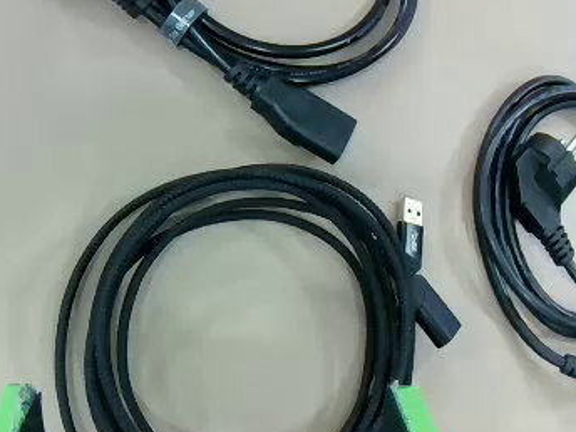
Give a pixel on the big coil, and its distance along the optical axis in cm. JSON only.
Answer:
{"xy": [89, 325], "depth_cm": 22.4}

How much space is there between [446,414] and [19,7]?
11.07 inches

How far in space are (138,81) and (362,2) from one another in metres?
0.127

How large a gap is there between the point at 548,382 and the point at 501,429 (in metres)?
0.040

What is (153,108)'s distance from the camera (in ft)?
0.852

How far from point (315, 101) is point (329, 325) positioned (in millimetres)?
99

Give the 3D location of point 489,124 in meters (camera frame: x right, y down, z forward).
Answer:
(0.111, -0.050, 0.317)

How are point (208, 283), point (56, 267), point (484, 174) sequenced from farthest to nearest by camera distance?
point (484, 174) → point (208, 283) → point (56, 267)

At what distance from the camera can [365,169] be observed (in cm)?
28.8

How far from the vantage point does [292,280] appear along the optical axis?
268mm

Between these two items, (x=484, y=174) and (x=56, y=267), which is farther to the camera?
(x=484, y=174)

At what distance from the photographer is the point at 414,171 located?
297mm

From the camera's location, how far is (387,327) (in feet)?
0.874

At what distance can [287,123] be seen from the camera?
257 millimetres

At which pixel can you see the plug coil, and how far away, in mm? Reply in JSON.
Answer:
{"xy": [185, 22], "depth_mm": 251}

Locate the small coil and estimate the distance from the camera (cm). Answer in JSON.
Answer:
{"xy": [548, 173], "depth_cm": 29.0}

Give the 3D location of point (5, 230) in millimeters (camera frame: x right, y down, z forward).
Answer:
(-116, 5, 231)

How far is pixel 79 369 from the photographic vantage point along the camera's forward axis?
23.2 centimetres

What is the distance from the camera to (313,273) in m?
0.272

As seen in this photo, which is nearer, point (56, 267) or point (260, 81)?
point (56, 267)
